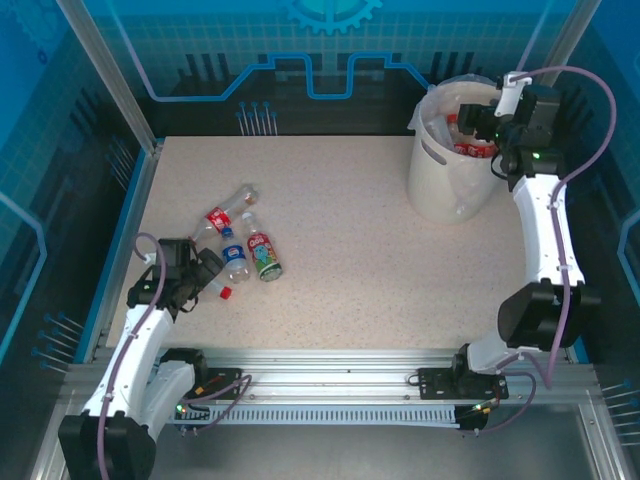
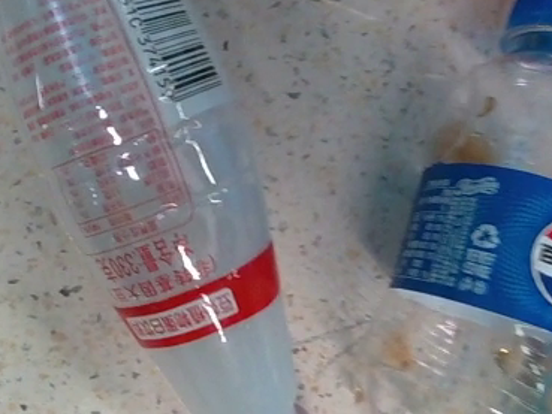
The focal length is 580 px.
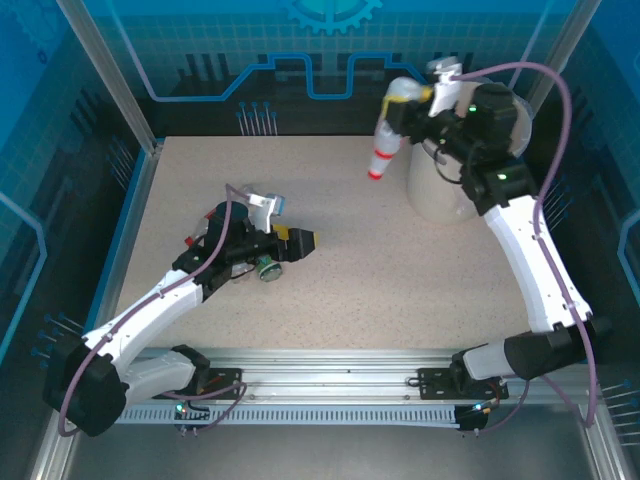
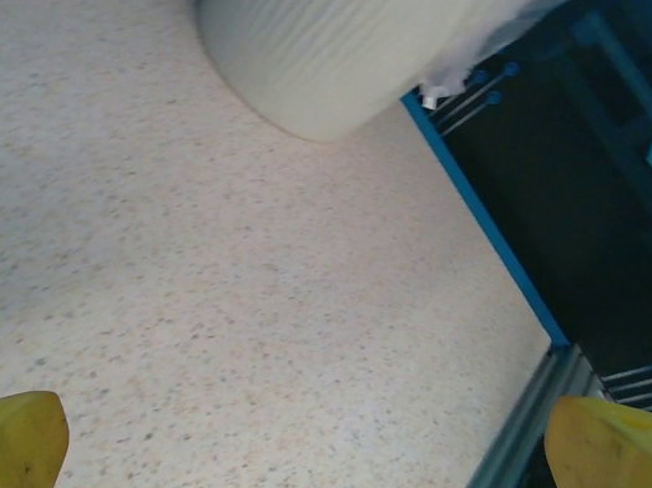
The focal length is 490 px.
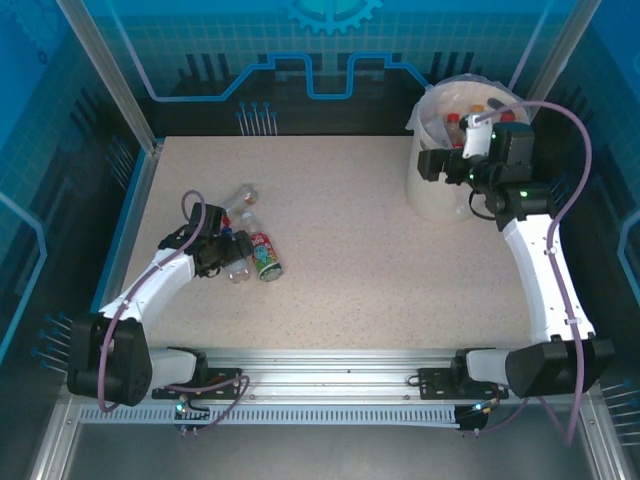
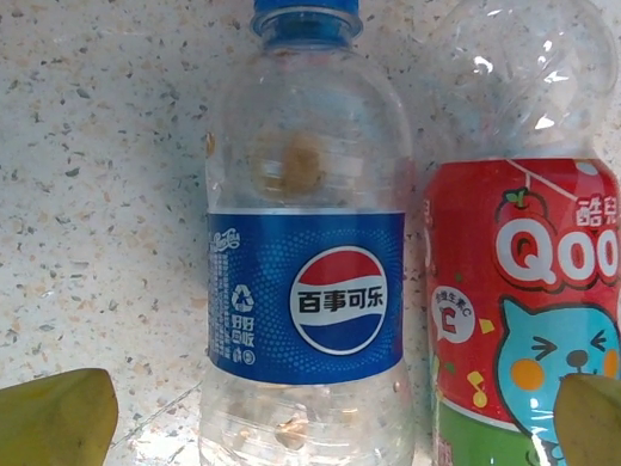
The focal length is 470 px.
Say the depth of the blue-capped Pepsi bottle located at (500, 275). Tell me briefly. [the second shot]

Roughly 16.2 cm from the viewpoint.

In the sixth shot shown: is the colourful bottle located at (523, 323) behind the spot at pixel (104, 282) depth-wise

nope

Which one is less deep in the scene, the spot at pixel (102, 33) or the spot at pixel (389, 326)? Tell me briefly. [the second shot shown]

That would be the spot at pixel (102, 33).

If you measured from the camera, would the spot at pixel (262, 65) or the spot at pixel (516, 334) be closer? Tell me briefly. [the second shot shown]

That would be the spot at pixel (516, 334).

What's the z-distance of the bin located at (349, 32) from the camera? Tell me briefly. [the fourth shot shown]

The bin located at (349, 32) sits about 39.7 cm away.

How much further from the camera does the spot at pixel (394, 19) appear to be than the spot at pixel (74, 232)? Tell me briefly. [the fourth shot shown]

Close to 8.2 cm.

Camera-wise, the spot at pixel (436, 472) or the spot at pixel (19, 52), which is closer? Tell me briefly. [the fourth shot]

The spot at pixel (19, 52) is closer to the camera.

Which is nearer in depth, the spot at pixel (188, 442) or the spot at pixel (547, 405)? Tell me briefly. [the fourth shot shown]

The spot at pixel (188, 442) is in front.

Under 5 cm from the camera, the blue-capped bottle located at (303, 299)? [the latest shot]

nope

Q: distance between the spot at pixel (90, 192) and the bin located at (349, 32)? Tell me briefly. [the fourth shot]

Approximately 23.9 cm.

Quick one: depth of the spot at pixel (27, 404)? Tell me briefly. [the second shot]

Somewhere near 16.8 cm.

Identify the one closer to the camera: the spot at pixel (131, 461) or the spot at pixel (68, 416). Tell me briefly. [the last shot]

The spot at pixel (68, 416) is closer to the camera.

